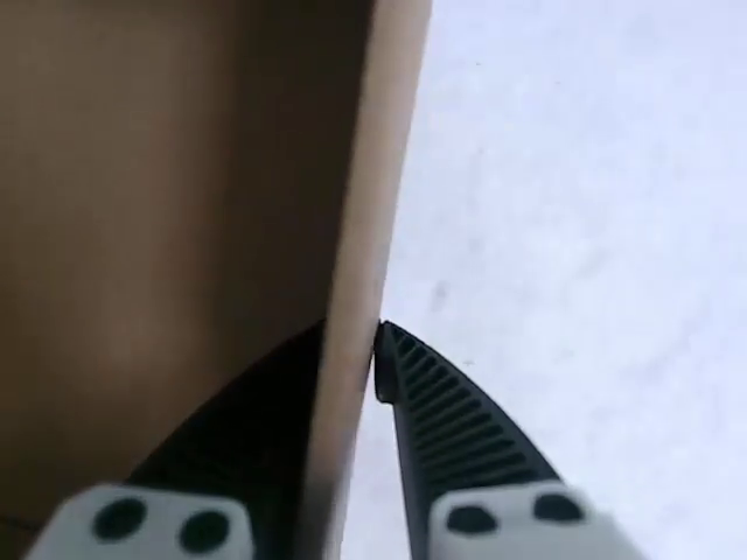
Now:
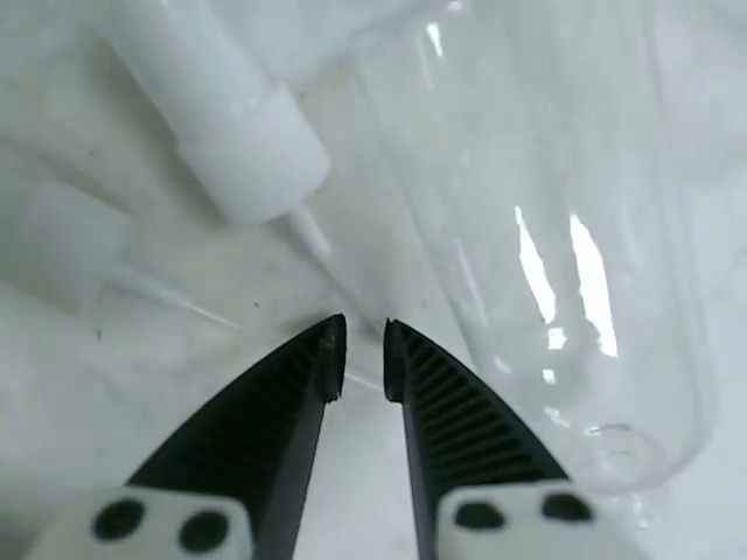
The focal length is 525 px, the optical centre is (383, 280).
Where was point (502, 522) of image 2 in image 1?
on the gripper
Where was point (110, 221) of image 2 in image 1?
out of view
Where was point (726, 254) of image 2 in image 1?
out of view
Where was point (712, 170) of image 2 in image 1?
out of view
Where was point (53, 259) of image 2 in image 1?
out of view
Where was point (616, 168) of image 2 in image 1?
out of view
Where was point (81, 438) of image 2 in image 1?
out of view
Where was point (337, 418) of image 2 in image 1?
out of view
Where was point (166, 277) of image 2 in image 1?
out of view
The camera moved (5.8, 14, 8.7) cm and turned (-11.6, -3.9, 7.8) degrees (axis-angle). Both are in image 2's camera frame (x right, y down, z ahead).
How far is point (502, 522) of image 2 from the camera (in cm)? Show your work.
Match in image 1: it moves with the camera, so can't triangulate
Depth ≈ 7.3 cm
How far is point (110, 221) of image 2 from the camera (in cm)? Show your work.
Match in image 1: out of view, so can't triangulate
Depth ≈ 11.9 cm
